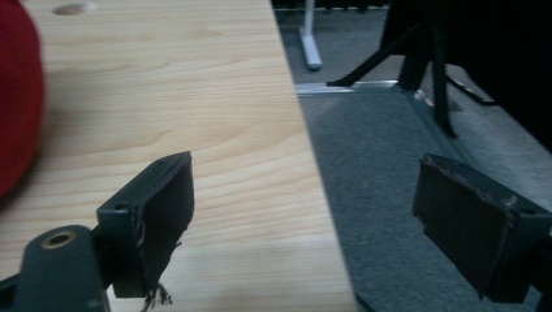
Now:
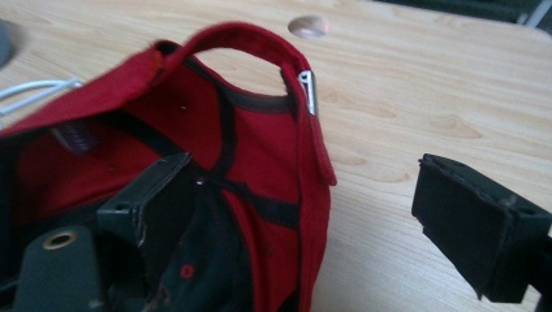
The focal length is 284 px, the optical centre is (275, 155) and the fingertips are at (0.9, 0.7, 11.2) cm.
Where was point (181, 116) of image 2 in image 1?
out of view
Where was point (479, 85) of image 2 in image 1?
[219, 13]
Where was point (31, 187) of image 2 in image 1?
out of view
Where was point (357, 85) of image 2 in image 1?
[122, 30]
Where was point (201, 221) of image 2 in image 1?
out of view
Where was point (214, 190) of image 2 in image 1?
out of view
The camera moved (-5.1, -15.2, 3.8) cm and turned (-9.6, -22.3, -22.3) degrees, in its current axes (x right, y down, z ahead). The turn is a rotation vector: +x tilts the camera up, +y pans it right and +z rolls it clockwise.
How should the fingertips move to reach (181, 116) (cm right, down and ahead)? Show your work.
In image 1: out of view, so can't triangulate
Depth by eye ≈ 20.4 cm
Right of the camera = (x - centre x) × depth / focal length = (181 - 275) × 20.4 / 284 = -6.8 cm
Down from the camera = (y - centre y) × depth / focal length = (116 - 155) × 20.4 / 284 = -2.8 cm
Offset = (right, down, depth) - fingertips = (-6.8, -2.8, 20.4) - (0.9, 0.7, 11.2) = (-7.7, -3.5, 9.2) cm
Is that point where the fingertips would close? no
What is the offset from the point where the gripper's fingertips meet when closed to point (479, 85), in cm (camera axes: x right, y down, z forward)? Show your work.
In image 1: (219, 13)
Lens distortion: small
With the camera's turn undone = (219, 13) rotated by (9.6, 22.3, 22.3) degrees = (407, -49)
Parallax in y = -49 - 85 = -134 px
Pixels from centre = -49 - 155 = -204 px
Depth = (focal length × move down - pixels from centre × move ahead) / parallax = (284 × (-15.2) - (-204) × 3.8) / (-134) = (-4316.8 - (-775.2)) / (-134) = -3541.6 / (-134) = 26.4 cm
Right of the camera ≈ 19.2 cm
Down from the camera ≈ -6.6 cm
Offset = (right, down, depth) - fingertips = (19.2, -6.6, 26.4) - (0.9, 0.7, 11.2) = (18.3, -7.3, 15.2) cm
Is that point where the fingertips would close? no
